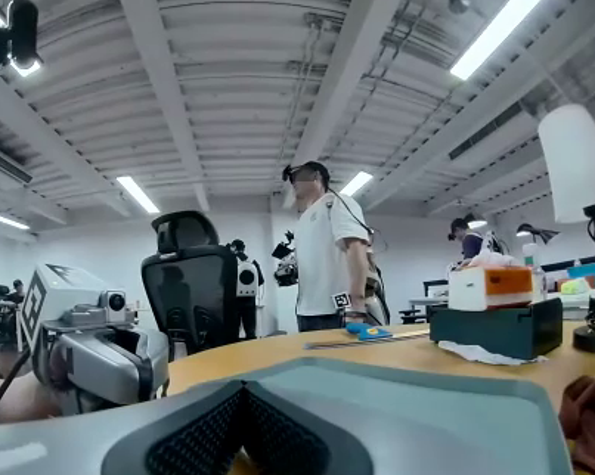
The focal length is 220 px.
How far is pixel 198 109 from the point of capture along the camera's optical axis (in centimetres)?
227.4

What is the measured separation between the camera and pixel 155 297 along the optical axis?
0.780m

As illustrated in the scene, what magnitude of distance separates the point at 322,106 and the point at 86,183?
3443 millimetres

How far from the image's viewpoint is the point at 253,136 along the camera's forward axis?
9.725 feet

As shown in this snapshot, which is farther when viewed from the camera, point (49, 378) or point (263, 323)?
point (263, 323)

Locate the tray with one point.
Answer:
[445,421]

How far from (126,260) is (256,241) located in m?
2.631

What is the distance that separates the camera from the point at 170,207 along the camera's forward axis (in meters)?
4.066

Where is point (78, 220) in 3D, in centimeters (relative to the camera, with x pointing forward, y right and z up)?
(333.0, -447.5, 55.6)

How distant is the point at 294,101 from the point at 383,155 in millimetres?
1924

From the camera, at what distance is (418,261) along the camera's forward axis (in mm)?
4750

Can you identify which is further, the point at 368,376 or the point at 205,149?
the point at 205,149

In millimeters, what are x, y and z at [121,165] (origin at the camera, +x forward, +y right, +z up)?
(2767, -2621, 1228)

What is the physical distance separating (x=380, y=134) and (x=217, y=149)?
2.351m

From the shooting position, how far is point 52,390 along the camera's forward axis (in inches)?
3.34

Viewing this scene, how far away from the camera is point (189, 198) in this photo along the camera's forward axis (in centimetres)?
423.8

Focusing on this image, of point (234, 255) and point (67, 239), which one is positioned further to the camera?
point (67, 239)

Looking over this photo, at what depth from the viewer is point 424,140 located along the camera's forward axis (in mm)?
3365
